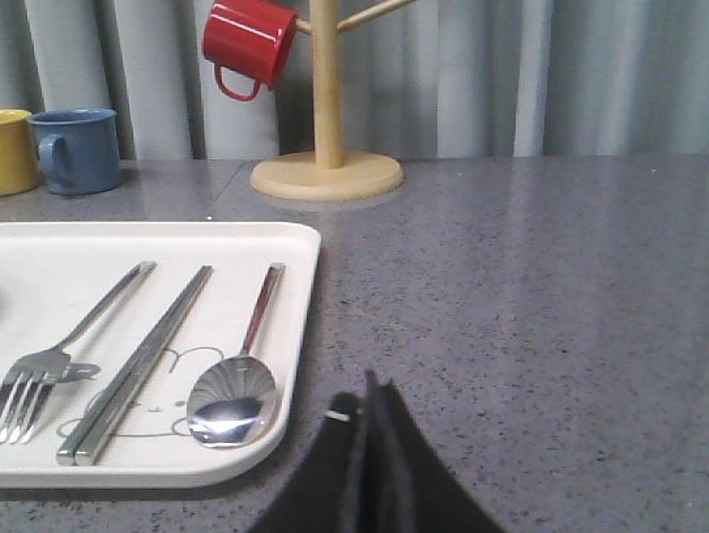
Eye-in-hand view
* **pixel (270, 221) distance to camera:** 510 millimeters
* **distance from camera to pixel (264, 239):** 464 millimeters
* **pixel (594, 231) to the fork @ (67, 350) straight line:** 361 millimeters
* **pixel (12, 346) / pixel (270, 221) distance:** 221 millimeters
